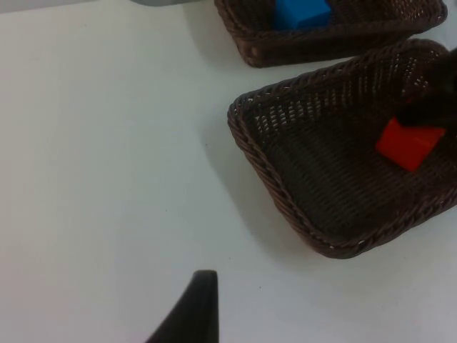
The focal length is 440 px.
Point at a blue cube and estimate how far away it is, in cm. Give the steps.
Pixel: (294, 14)
Opposite edges: (275, 15), (330, 15)
Apparent size = 330 - 275 = 55 px
Actual size ≈ 6.7 cm
Depth = focal length · actual size / apparent size = 440 · 6.7 / 55 = 53.6 cm
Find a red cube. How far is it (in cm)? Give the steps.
Pixel: (407, 146)
Opposite edges: (387, 125), (430, 152)
Apparent size = √((430 - 387)² + (152 - 125)²) = 51 px
Actual size ≈ 5.0 cm
Depth = focal length · actual size / apparent size = 440 · 5.0 / 51 = 43.1 cm
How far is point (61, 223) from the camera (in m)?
0.417
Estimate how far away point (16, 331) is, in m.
0.362
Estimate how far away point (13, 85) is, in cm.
49.8
